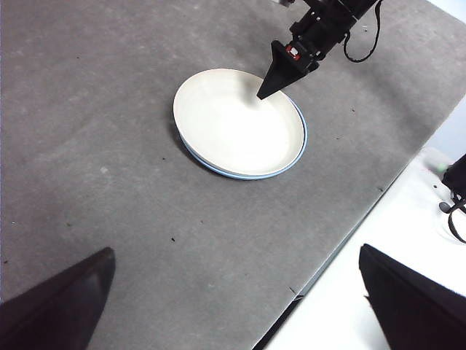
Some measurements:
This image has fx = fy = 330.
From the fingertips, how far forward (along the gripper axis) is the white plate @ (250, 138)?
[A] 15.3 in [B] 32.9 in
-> [A]
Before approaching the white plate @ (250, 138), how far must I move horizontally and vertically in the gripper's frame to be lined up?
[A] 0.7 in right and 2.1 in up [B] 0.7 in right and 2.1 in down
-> [B]
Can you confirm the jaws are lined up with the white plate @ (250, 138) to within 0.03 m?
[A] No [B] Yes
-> [A]
